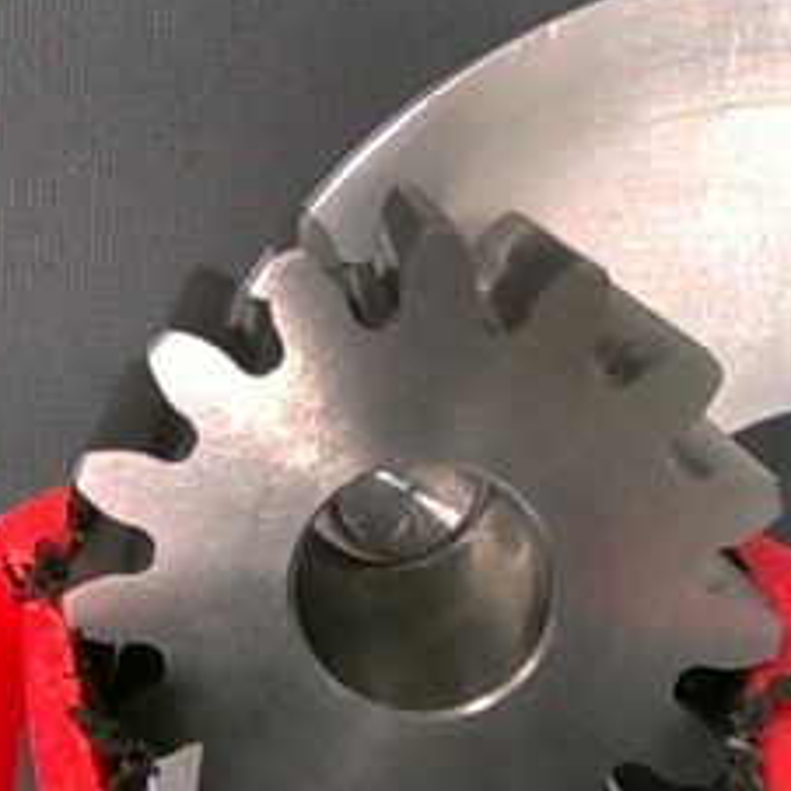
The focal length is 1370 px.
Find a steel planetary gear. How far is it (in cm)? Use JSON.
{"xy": [435, 505], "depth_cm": 9.4}
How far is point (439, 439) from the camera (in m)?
0.077
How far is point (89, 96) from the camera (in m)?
0.131
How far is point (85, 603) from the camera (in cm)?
8.0
